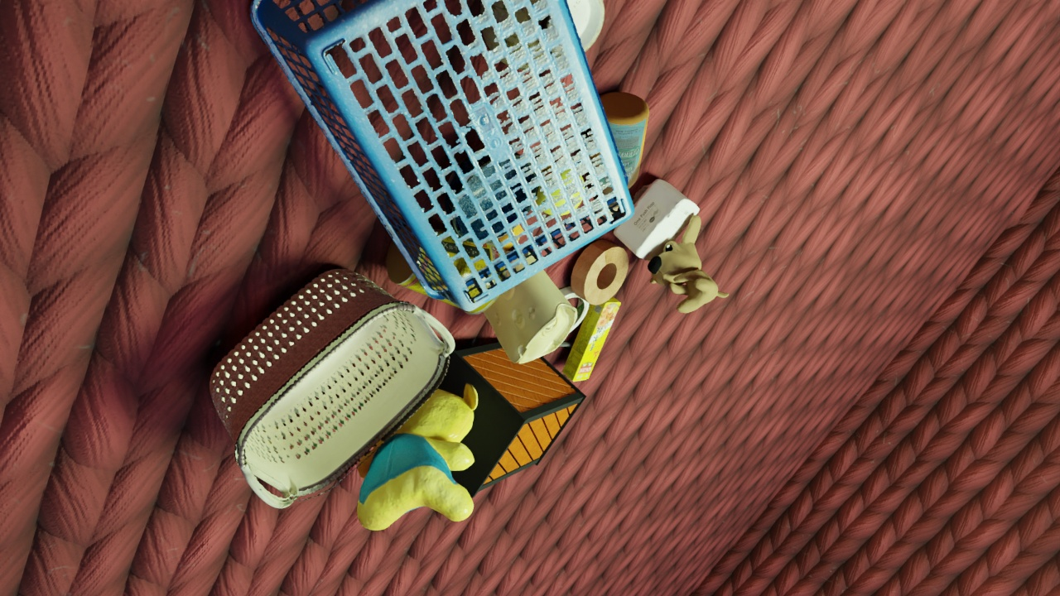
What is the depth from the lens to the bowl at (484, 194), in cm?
85.4
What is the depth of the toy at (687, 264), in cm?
109.7
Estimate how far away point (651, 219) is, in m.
1.05
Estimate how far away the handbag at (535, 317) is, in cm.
98.4
